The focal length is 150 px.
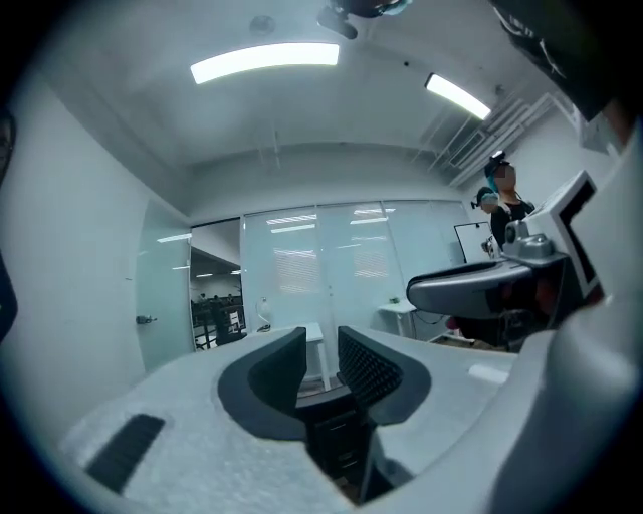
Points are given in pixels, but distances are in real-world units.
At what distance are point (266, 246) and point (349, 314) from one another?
1.312m

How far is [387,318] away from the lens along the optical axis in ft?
5.732

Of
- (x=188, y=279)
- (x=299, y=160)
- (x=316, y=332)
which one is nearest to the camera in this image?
(x=316, y=332)

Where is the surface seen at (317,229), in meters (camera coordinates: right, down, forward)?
(-0.056, -0.330, 1.928)

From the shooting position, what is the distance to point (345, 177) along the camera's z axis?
2.135 m

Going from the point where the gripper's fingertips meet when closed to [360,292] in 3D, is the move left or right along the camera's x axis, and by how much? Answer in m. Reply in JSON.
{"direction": "right", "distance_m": 0.454}

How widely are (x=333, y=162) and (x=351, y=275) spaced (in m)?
1.762

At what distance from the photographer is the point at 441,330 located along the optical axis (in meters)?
1.722

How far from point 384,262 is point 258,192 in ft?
6.449

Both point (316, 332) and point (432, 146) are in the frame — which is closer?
point (316, 332)

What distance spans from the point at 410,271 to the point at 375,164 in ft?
5.976

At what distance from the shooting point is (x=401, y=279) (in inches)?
73.58

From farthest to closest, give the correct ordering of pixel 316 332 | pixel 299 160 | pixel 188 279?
pixel 299 160 → pixel 188 279 → pixel 316 332

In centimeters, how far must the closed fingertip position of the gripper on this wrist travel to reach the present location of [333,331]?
179.3

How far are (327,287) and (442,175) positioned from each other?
128.49 inches

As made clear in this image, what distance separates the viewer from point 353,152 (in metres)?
2.252

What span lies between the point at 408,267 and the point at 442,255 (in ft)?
2.415

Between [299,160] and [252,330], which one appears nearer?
[252,330]

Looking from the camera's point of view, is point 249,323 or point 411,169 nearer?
point 249,323

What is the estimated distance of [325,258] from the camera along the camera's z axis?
1.855m

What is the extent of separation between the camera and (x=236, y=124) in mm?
1377

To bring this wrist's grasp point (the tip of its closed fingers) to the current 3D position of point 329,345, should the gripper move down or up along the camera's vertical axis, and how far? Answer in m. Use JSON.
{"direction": "down", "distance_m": 1.028}

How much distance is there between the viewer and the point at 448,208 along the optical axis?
2.273 m

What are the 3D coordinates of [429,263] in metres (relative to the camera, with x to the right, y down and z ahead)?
(1.574, 0.127, 1.962)

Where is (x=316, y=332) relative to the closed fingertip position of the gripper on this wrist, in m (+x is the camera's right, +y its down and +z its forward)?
(-0.057, 0.661, 1.187)

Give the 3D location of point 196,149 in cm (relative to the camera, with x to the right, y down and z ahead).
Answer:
(-173.1, -146.1, 146.9)

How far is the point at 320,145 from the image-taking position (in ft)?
7.070
